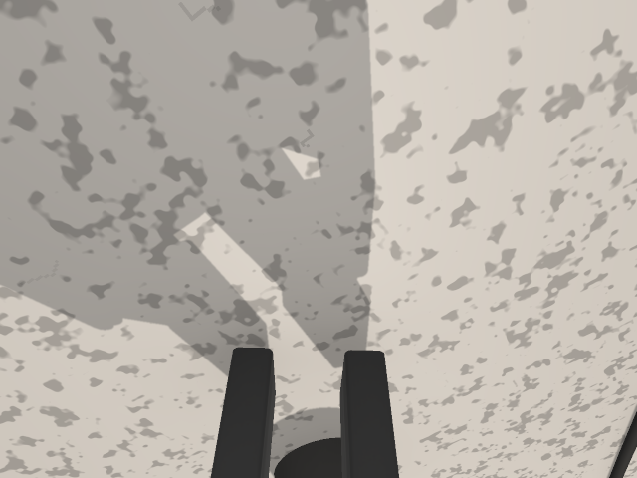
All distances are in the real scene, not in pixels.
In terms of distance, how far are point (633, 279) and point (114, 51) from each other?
15.3 centimetres

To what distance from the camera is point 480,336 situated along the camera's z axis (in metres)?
0.143

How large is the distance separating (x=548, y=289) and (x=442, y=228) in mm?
47

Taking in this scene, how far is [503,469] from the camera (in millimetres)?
204

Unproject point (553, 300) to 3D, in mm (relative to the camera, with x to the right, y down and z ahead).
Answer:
(72, 19, 138)

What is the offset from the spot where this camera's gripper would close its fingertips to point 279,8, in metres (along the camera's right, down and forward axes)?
(-0.004, -0.079, -0.051)

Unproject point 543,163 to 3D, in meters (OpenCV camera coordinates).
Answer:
(0.054, -0.018, 0.107)

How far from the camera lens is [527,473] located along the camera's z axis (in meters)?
0.211

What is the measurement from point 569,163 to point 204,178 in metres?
0.086

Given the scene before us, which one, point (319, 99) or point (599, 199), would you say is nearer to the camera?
point (319, 99)

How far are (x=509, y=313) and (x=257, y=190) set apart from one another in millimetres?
89

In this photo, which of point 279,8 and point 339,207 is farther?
point 339,207

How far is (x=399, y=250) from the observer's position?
0.380 ft

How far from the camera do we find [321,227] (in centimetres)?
10.7

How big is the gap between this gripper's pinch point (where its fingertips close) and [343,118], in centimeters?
7.4

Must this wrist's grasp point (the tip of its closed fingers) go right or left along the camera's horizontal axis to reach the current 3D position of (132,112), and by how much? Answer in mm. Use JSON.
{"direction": "left", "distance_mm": 32}

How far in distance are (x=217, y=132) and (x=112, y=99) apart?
0.064 ft

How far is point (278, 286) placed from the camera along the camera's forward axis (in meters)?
0.116

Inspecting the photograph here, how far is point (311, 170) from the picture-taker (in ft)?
0.321

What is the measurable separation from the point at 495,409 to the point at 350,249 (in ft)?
0.341

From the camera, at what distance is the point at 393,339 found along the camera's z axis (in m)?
0.136

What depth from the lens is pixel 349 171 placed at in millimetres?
100

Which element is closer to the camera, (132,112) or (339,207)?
(132,112)

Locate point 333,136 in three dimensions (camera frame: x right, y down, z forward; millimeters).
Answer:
(3, -21, 94)
